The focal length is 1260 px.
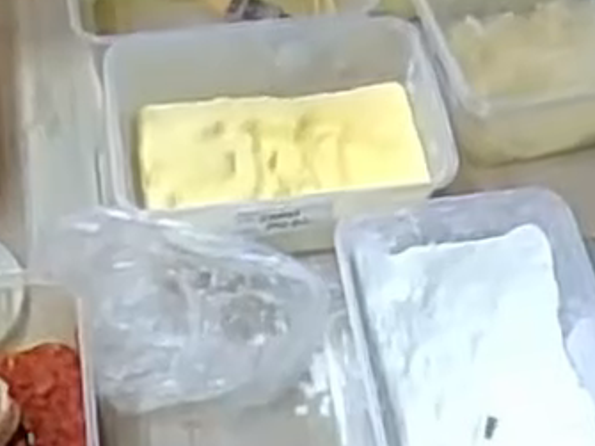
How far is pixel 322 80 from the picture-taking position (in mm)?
742

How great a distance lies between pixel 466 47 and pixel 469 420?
229mm

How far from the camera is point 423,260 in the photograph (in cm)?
63.5

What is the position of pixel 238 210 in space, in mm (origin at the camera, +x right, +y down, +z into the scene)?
(-29, -6, 626)

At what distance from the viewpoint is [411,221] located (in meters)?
0.63

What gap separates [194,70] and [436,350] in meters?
0.22

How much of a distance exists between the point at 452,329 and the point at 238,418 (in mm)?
115

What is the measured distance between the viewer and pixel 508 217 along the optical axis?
2.079 feet

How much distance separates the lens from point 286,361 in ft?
1.96

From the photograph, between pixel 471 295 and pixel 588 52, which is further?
pixel 588 52

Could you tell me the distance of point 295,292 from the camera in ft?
1.96

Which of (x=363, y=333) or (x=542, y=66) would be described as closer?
(x=363, y=333)

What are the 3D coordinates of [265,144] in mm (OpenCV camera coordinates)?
(-18, -43, 696)

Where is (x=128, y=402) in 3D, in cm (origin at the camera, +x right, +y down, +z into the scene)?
(-8.1, 8.6, 61.6)

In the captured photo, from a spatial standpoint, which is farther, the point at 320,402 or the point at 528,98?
the point at 528,98

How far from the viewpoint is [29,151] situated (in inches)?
28.86

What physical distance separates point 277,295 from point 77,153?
0.634ft

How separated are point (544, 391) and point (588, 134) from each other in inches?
7.40

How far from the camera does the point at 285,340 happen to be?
59.3 cm

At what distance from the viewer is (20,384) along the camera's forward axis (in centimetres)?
61.6

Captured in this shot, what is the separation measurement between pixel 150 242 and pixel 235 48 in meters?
0.14
